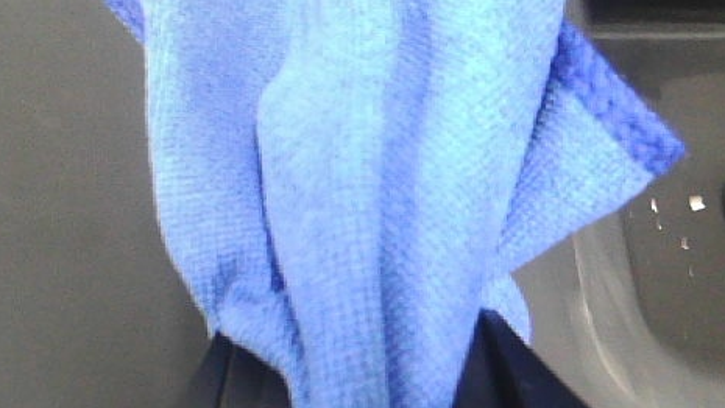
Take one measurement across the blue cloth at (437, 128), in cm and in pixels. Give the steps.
True span ~ 6.8 cm
Edges: (171, 256), (598, 51)
Span in pixels = sqrt((598 - 171)**2 + (256 - 51)**2) = 474 px
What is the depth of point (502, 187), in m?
0.107
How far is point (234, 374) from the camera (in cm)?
9.2
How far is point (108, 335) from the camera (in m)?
0.329
